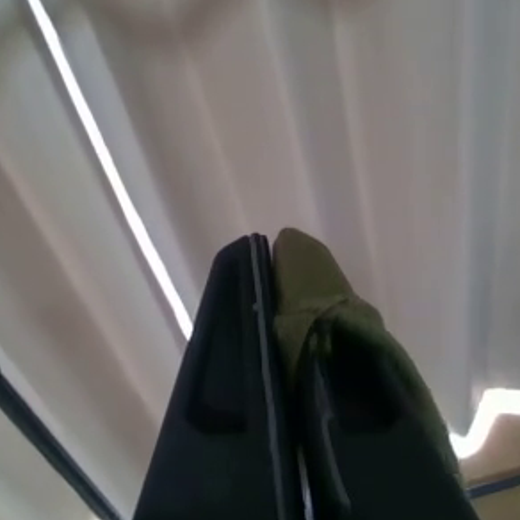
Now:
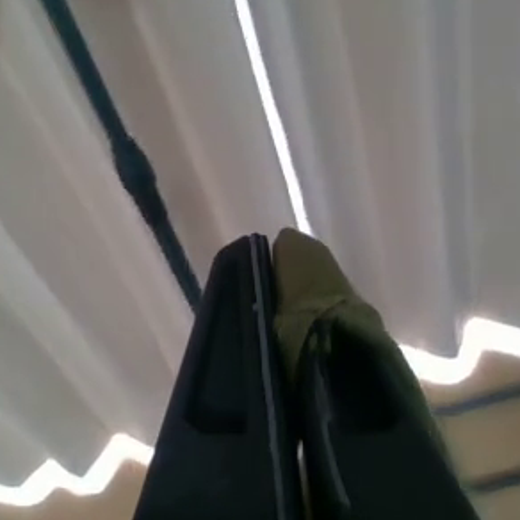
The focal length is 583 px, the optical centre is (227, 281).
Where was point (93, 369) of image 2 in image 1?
out of view
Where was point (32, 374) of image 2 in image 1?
out of view
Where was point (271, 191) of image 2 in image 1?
[156, 310]
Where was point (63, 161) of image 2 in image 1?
out of view
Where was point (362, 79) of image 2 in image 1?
[247, 198]
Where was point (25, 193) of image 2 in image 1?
out of view
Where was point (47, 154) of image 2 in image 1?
out of view
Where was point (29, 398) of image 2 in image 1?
out of view
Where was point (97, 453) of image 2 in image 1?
out of view
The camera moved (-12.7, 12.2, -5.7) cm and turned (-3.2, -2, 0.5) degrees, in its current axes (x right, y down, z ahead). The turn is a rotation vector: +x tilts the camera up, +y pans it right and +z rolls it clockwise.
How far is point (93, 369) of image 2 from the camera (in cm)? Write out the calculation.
Same point in image 1: out of view, so can't triangulate
Depth ≈ 103.6 cm
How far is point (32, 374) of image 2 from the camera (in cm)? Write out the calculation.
Same point in image 1: out of view, so can't triangulate
Depth ≈ 106.5 cm
